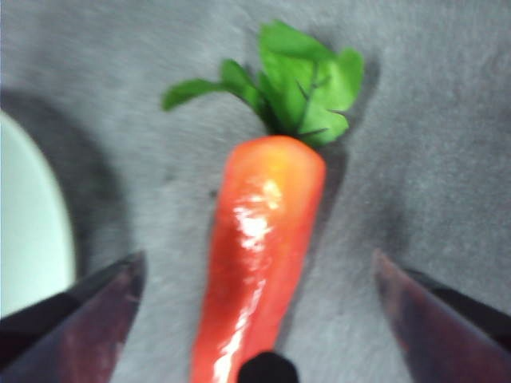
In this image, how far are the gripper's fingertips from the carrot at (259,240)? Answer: 1.2 centimetres
